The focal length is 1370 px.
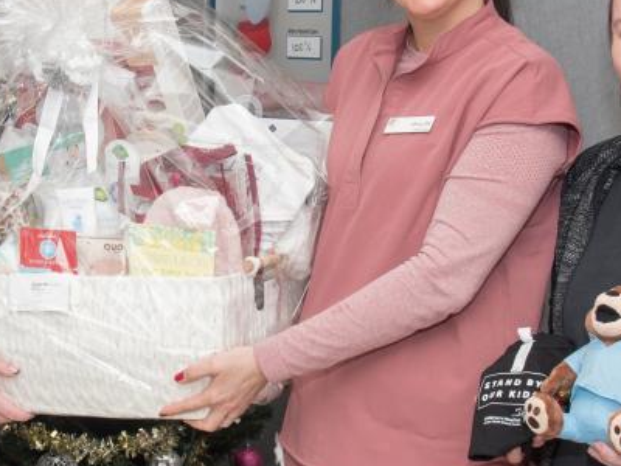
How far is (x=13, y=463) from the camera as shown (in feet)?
9.03

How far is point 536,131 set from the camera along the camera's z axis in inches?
69.5

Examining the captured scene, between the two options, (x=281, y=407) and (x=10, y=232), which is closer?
(x=10, y=232)

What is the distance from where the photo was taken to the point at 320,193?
75.8 inches

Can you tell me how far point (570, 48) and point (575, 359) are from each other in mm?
1033

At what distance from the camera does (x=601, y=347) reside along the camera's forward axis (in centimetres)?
155

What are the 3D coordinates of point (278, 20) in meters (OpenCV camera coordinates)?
(-0.07, -0.49, 3.15)

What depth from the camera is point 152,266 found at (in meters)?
1.74

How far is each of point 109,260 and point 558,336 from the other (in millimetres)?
566

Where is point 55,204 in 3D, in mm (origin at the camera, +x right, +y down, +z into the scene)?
(-335, -38, 1777)

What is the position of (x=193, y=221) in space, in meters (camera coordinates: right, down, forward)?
(-0.15, -0.02, 1.76)

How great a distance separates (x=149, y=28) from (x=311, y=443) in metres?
0.63

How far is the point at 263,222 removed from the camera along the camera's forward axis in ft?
6.08

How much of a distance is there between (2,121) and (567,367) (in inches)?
33.5

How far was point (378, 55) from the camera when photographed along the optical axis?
77.1 inches

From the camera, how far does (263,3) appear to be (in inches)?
124

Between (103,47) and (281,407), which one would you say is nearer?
(103,47)

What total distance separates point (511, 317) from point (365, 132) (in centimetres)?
31

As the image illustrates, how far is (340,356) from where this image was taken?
5.82 feet

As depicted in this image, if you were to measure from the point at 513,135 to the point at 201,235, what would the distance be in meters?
0.41
